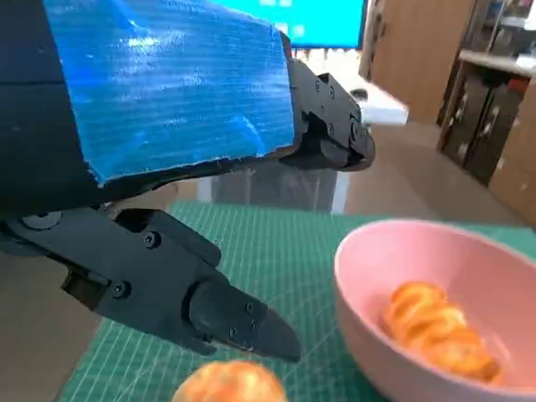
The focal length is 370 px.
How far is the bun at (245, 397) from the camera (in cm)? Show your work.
Physical size ≈ 7.2 cm
Edges: (172, 397), (287, 397)
Size in pixels = 287 - 172 = 115 px
Depth = focal length · physical size / size in pixels = 370 · 7.2 / 115 = 23.2 cm
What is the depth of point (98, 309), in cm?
7.3
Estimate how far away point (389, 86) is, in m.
3.470
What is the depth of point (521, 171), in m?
2.196
